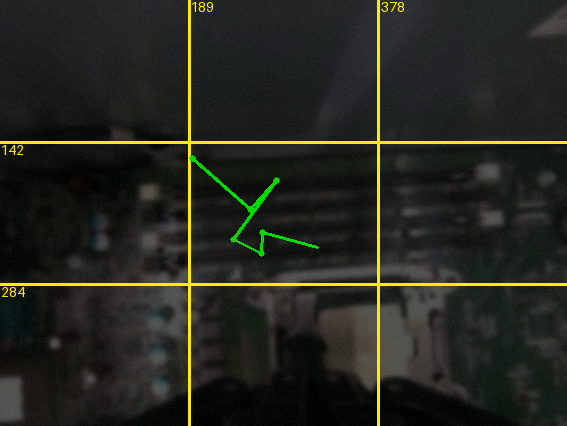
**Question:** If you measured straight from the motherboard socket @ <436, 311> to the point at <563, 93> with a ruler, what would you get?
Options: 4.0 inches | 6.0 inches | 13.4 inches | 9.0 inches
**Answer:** 4.0 inches

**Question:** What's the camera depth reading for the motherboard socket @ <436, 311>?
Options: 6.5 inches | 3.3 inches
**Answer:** 6.5 inches

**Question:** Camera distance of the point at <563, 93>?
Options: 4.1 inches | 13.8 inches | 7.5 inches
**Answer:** 4.1 inches

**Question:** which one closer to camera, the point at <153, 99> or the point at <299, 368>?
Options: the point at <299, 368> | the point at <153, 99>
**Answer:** the point at <153, 99>

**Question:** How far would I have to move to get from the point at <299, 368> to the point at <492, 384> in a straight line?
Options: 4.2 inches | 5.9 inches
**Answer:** 4.2 inches

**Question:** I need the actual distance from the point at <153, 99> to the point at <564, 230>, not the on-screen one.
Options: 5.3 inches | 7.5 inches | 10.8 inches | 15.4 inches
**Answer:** 7.5 inches

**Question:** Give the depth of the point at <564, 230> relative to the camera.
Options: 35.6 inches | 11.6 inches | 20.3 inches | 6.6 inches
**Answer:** 6.6 inches

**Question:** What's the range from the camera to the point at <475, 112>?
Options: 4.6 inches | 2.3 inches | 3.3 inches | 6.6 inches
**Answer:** 4.6 inches

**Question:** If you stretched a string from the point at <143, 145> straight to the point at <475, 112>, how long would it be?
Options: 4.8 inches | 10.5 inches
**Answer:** 4.8 inches

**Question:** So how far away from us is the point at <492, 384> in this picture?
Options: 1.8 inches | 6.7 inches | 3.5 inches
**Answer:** 6.7 inches

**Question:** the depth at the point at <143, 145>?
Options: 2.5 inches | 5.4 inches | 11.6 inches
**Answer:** 5.4 inches

